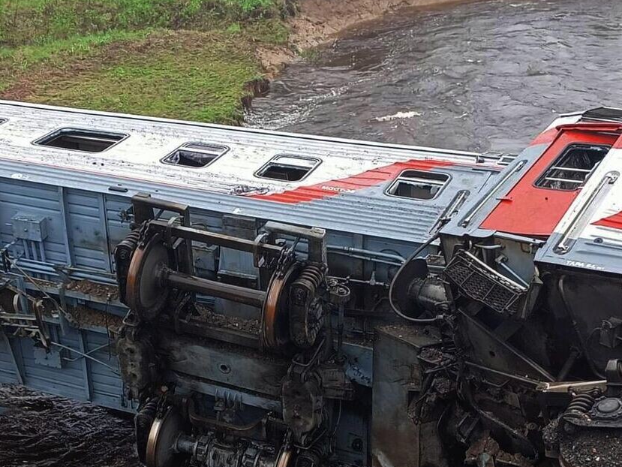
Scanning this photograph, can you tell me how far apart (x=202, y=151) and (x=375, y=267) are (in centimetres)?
296

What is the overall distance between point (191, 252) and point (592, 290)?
361cm

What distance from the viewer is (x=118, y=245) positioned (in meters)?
9.06

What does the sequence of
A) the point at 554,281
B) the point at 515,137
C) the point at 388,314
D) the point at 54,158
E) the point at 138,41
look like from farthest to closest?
the point at 138,41 > the point at 515,137 > the point at 54,158 > the point at 388,314 > the point at 554,281

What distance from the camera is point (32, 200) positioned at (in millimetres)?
10043

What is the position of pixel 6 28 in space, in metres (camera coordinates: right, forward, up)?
(-7.40, 23.99, 4.99)

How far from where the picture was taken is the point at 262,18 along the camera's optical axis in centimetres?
2688

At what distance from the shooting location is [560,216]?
7829mm

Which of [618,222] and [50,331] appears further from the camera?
[50,331]

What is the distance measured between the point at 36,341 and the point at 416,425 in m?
4.08

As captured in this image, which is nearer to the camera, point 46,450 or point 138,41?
point 46,450

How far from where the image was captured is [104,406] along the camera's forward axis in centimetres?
1067

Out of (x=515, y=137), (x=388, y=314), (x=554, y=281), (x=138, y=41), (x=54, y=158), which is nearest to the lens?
(x=554, y=281)

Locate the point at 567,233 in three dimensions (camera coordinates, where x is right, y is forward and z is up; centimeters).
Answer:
(190, 740, 0)

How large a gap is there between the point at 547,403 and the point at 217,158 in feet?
15.3

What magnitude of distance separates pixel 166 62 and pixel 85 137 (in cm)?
1166

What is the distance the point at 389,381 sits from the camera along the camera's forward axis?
8.78 meters

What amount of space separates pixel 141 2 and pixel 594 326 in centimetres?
2141

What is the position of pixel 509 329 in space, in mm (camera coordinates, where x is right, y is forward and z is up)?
(1531, 7683, -744)

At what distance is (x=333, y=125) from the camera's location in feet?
68.5

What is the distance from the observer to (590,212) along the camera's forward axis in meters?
7.73

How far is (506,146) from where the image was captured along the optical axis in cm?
1928

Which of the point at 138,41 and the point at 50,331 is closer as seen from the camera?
the point at 50,331
